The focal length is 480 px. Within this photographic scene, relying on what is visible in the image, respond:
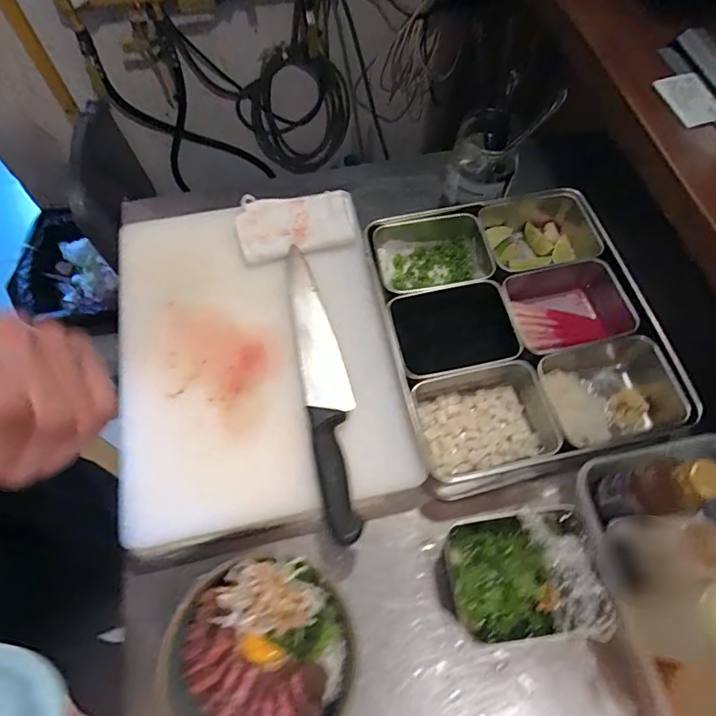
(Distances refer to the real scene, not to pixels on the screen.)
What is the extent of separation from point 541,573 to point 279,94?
115.3 centimetres

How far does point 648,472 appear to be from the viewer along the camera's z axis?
16.72 inches

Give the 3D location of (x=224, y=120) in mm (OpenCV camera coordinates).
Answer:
(-342, -605, 1221)

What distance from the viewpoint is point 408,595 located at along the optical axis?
0.482 meters

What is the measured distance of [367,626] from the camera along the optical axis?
473mm

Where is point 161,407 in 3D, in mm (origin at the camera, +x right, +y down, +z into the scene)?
(-208, 52, 508)

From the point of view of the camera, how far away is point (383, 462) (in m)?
0.488

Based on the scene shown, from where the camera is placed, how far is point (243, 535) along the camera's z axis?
502mm

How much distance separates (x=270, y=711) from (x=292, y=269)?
0.442 m

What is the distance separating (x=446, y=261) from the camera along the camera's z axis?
0.650 metres

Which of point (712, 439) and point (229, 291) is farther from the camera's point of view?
point (229, 291)

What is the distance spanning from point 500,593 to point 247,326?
0.386 m

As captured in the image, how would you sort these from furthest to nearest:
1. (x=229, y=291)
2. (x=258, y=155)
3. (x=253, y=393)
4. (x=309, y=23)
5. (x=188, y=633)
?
(x=258, y=155) > (x=309, y=23) > (x=229, y=291) > (x=253, y=393) > (x=188, y=633)

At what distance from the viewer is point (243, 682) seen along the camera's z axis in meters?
0.401

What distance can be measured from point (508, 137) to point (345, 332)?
0.365 metres

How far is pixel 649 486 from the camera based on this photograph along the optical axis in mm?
424

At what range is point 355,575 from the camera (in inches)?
19.31

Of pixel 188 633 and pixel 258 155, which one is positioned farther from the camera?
pixel 258 155

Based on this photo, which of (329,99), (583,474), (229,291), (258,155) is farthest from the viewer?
(258,155)

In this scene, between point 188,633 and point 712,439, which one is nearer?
point 188,633

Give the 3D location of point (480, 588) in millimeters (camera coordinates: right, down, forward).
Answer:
(116, 219, 454)

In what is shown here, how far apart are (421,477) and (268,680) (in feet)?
0.730

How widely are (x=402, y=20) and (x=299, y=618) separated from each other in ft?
3.701
